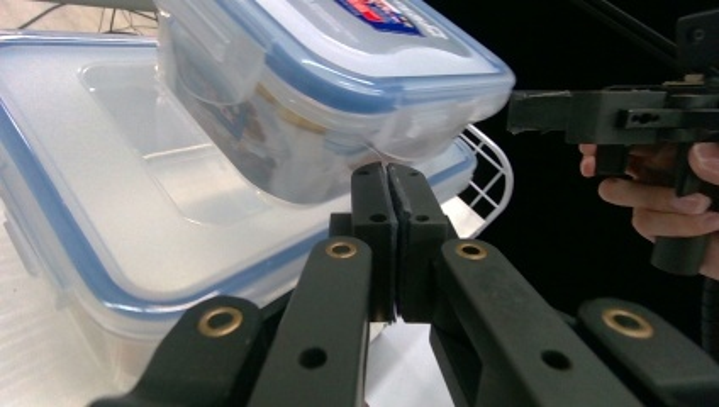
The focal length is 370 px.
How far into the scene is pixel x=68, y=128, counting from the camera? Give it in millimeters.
around 112 mm
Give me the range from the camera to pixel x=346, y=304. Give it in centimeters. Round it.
around 6 cm
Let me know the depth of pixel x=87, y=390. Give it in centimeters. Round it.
around 27 cm
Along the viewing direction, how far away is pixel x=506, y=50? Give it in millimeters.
around 1057 mm
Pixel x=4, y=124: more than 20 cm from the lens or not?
no
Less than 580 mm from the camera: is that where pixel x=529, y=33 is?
no
